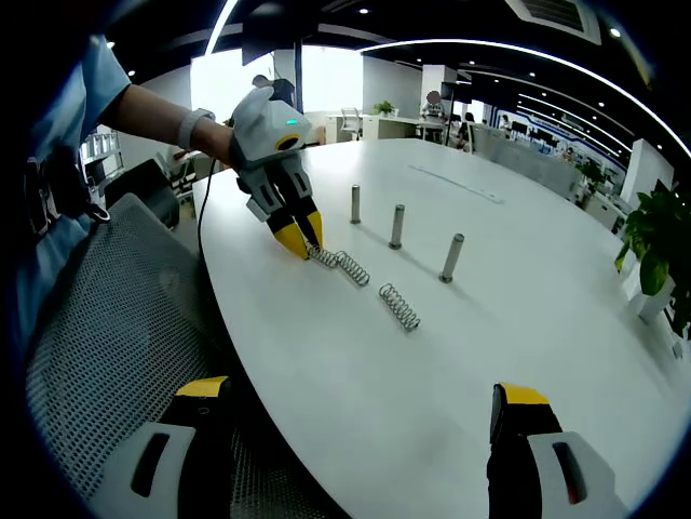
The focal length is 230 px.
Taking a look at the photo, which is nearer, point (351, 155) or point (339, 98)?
point (351, 155)

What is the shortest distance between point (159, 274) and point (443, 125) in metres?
4.016

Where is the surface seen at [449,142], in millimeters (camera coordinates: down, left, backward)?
(-2163, -1562, -3092)

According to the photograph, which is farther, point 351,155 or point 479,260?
point 351,155

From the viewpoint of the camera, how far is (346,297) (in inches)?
9.11

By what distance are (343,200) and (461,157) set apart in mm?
729

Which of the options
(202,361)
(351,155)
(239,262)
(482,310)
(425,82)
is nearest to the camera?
(202,361)

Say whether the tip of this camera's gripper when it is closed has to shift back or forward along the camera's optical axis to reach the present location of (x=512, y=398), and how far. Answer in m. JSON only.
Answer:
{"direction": "back", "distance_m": 0.053}

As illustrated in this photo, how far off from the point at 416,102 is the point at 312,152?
5.396 m

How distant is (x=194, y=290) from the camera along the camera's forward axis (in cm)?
24.3

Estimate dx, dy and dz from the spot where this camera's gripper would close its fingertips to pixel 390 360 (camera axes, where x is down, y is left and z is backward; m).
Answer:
(0.010, -0.025, -0.054)

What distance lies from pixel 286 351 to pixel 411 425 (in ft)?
0.387

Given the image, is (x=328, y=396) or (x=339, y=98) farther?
(x=339, y=98)

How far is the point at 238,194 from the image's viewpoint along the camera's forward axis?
457 millimetres

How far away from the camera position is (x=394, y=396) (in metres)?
0.155

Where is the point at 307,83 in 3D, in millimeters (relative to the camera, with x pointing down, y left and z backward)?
(-3800, 952, -3348)

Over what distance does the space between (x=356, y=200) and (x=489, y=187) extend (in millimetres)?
447

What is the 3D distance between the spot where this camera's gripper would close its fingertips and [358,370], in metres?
0.049

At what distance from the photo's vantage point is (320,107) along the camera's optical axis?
3814 millimetres

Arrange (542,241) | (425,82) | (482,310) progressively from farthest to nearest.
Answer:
(425,82) → (542,241) → (482,310)

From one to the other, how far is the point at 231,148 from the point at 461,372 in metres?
0.324

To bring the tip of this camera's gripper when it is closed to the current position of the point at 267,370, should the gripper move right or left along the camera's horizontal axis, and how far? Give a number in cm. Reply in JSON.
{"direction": "left", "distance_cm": 7.6}

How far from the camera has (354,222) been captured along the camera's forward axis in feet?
1.132

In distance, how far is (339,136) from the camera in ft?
13.022

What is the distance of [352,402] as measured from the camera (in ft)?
0.498

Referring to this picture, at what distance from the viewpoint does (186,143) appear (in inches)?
7.82

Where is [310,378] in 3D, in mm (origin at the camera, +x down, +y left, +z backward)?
(83, 35, -165)
